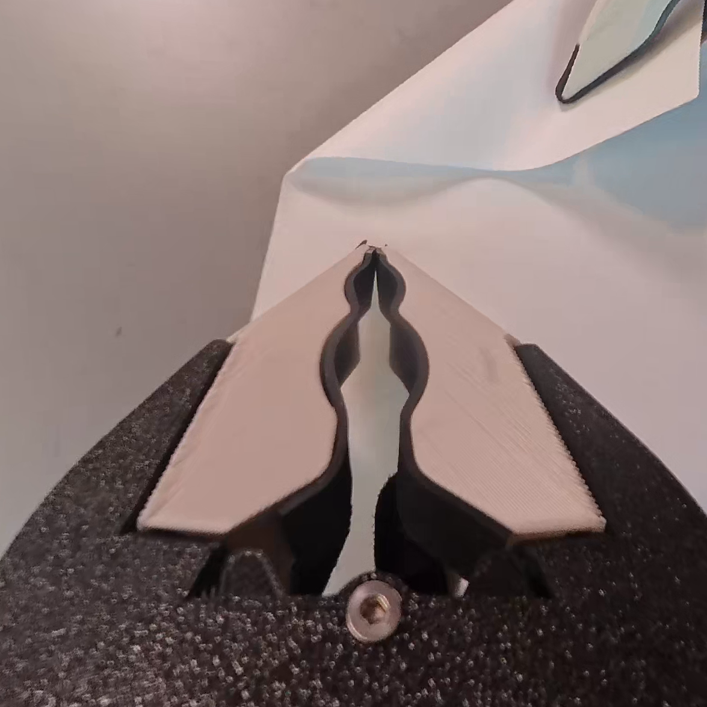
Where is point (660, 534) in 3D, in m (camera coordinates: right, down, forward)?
(0.041, 0.023, 0.064)

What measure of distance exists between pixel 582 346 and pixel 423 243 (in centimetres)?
6.2

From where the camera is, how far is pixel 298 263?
157mm

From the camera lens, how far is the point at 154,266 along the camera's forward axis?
158mm

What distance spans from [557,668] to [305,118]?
0.15 metres

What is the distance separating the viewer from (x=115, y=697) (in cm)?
5.1

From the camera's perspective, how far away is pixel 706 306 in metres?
0.15

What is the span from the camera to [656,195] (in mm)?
151

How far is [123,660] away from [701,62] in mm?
174

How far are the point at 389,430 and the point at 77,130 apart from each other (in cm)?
14.0

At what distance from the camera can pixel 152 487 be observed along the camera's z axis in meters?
0.07

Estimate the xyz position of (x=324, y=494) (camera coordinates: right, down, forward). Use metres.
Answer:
(-0.004, 0.019, 0.072)

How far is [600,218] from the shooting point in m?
0.15

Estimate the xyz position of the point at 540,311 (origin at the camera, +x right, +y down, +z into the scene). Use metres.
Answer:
(0.062, -0.015, 0.154)

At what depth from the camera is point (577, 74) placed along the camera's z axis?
0.14 m

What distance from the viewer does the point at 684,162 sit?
0.15m
